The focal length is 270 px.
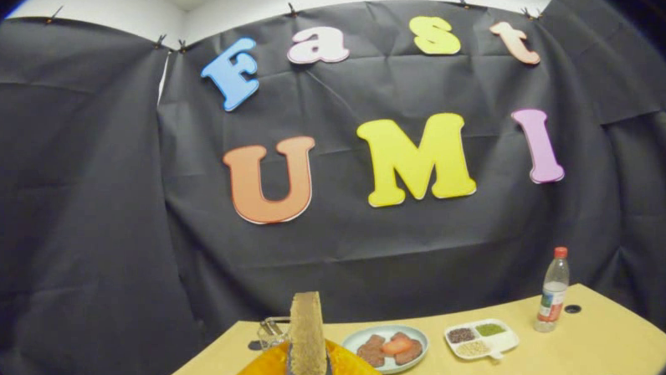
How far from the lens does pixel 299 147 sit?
2.892ft

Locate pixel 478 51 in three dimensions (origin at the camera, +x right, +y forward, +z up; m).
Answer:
(0.563, 0.796, 0.633)

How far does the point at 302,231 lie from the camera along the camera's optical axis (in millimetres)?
833

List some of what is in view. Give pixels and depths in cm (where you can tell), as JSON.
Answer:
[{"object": "white divided dish", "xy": [509, 341], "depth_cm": 39.4}, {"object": "plastic bottle", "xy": [554, 290]}]

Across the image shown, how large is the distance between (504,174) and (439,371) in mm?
697

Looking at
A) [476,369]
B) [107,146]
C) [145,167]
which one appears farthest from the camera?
[145,167]

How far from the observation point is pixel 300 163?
0.872 metres

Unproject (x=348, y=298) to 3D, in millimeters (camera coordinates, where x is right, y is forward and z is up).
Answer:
(52, 783, -398)

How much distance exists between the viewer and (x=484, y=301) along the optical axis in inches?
28.26

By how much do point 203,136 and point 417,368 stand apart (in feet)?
3.389

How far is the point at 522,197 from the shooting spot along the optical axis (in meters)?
0.732

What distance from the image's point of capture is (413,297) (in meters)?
0.755

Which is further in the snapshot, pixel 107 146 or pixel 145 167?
pixel 145 167

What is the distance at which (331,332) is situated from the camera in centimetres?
62.2

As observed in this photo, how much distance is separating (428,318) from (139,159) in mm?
1104

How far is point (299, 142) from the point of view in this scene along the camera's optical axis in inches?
34.81

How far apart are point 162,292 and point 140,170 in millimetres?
490

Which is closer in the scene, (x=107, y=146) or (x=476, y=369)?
(x=476, y=369)
